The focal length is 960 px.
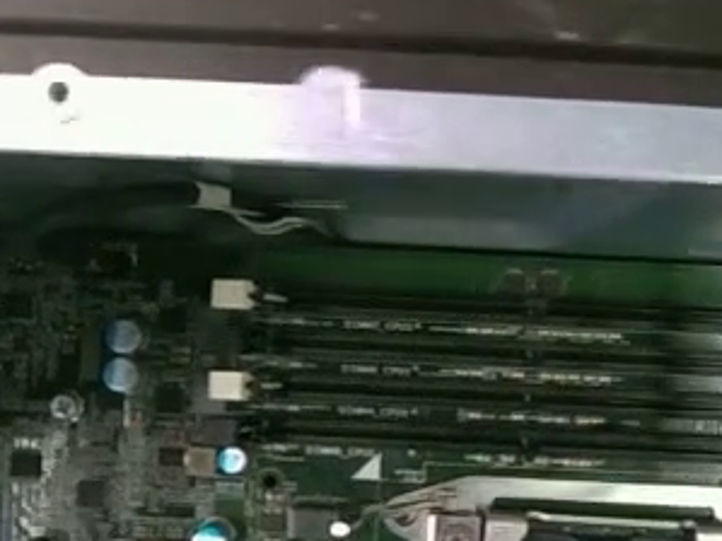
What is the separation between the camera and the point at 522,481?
223 mm

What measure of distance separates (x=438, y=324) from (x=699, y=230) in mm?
66

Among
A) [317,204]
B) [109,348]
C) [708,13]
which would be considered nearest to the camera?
[708,13]

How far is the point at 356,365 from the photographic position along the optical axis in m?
0.226

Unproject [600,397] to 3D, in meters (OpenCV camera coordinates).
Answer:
(0.057, 0.030, 0.224)

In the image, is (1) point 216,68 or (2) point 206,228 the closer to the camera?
(1) point 216,68

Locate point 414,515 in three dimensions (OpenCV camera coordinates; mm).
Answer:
(13, 58, 223)

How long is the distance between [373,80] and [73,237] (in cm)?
16.5

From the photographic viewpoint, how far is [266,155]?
82 millimetres

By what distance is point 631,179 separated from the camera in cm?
8.0

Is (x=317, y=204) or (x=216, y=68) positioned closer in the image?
(x=216, y=68)

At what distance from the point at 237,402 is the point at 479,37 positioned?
151mm

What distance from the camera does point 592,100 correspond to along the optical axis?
3.18 inches

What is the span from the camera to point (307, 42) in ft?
0.268

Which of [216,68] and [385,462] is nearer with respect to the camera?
[216,68]

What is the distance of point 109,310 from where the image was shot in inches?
9.08

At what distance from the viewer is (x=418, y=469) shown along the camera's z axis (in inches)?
8.85

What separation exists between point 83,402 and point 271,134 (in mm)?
164

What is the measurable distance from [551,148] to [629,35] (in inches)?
0.44

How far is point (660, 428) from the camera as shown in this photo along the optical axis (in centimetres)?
22.2

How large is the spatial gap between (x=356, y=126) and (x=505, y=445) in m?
0.156

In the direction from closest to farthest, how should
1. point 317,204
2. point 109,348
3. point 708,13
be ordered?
point 708,13 < point 317,204 < point 109,348

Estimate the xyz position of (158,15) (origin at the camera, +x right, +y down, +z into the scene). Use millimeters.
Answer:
(-17, -21, 82)
